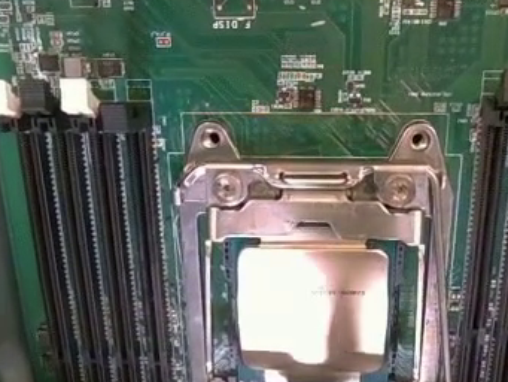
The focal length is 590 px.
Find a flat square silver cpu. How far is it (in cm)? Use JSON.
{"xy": [315, 299], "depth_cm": 16.5}
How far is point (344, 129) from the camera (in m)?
0.16
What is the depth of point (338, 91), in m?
0.15
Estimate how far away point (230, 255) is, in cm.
16.4
